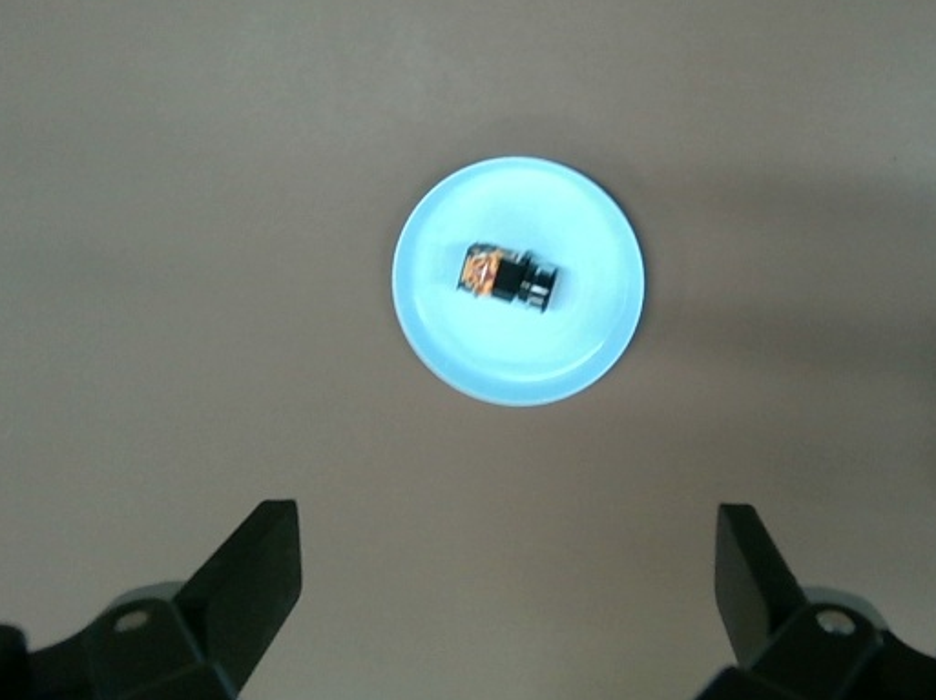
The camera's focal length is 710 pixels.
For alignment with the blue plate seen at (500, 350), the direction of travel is left.
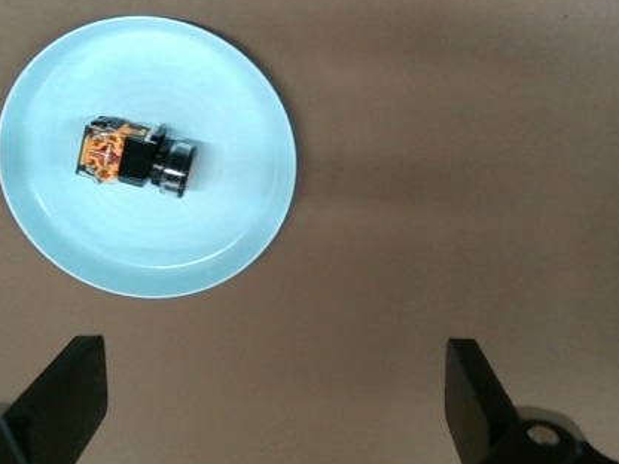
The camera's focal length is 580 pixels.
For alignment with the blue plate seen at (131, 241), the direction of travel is left.
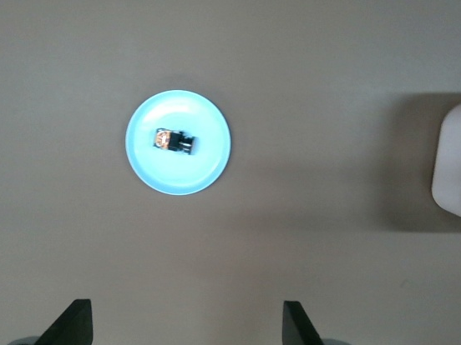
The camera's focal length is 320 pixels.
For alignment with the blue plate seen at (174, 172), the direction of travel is left.
